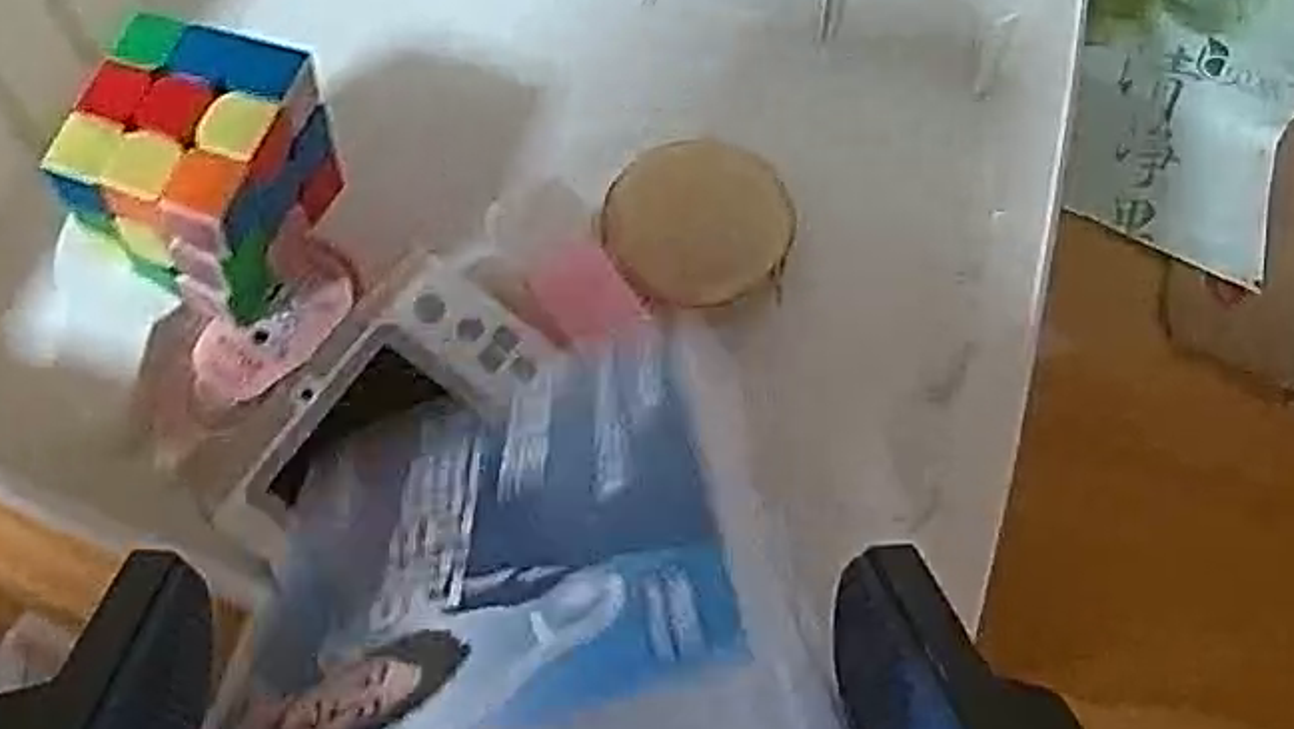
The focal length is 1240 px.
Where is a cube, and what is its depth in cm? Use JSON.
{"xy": [192, 142], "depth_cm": 29.8}
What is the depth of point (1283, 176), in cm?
33.9
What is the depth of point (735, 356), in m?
0.33
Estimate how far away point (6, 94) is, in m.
0.37
